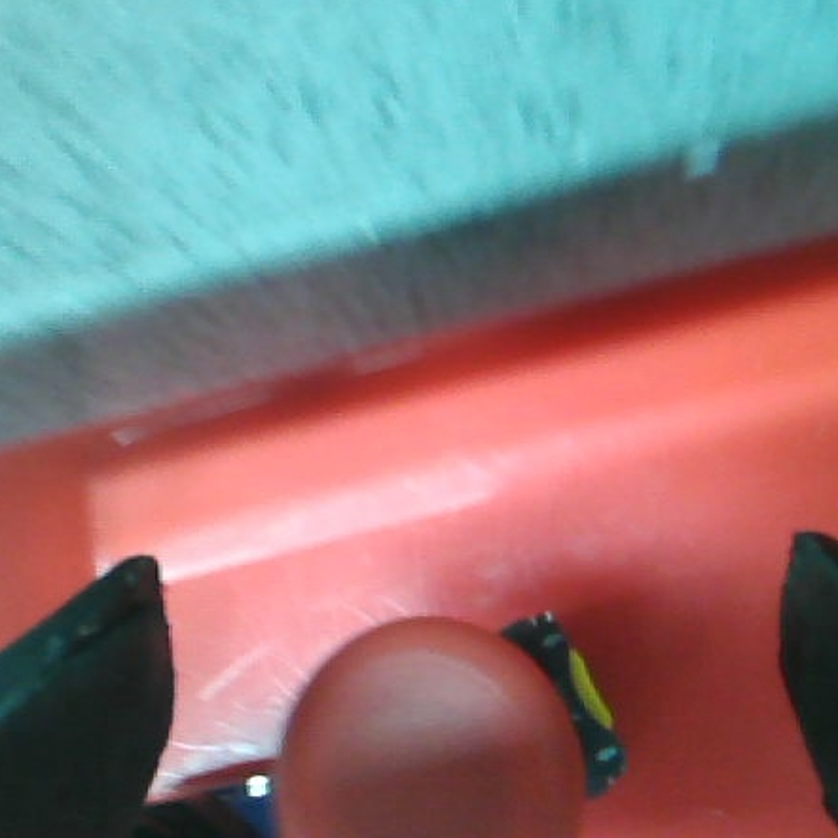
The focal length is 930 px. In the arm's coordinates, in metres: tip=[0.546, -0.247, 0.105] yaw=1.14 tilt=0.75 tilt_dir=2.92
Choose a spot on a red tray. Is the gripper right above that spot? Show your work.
Red tray: pixel (721, 459)
Where the gripper would land: (484, 615)
Gap right in the picture ≈ 0.036 m
Gap up in the picture ≈ 0.033 m
Picture right, in the arm's axes = (cos(yaw), sin(yaw)) = (cos(1.14), sin(1.14)) = (0.418, 0.909)
Picture up, in the arm's axes = (-sin(yaw), cos(yaw)) = (-0.909, 0.418)
Move = gap right × picture right + gap up × picture up = 0.036 × (0.418, 0.909) + 0.033 × (-0.909, 0.418) = (-0.015, 0.047) m
Goal = tip + move = (0.546, -0.247) + (-0.015, 0.047) = (0.531, -0.200) m
Length of the move = √((-0.015)² + 0.047²) = 0.049 m
Lined up (within 0.02 m)? 0.049 ≥ 0.02, so no
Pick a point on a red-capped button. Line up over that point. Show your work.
Red-capped button: pixel (416, 725)
Where the gripper would land: (484, 615)
Gap right in the picture ≈ -0.005 m
Gap up in the picture ≈ -0.012 m
Picture right, in the arm's axes = (cos(yaw), sin(yaw)) = (cos(1.14), sin(1.14)) = (0.418, 0.909)
Picture up, in the arm's axes = (-sin(yaw), cos(yaw)) = (-0.909, 0.418)
Move = gap right × picture right + gap up × picture up = -0.005 × (0.418, 0.909) + (-0.012) × (-0.909, 0.418) = (0.009, -0.010) m
Goal = tip + move = (0.546, -0.247) + (0.009, -0.010) = (0.555, -0.257) m
Length of the move = √(0.009² + (-0.010)²) = 0.013 m
Lined up to begin with (within 0.02 m)? 0.013 < 0.02, so yes
